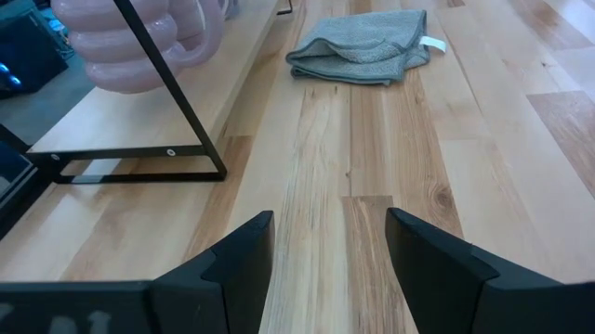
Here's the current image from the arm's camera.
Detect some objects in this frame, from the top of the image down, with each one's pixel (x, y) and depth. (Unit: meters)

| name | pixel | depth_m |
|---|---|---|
| pink ribbed mug | [186, 33] | 0.278 |
| gray cloth | [368, 48] | 0.366 |
| black electronic device | [30, 58] | 2.592 |
| wooden shelf black frame | [53, 162] | 0.307 |

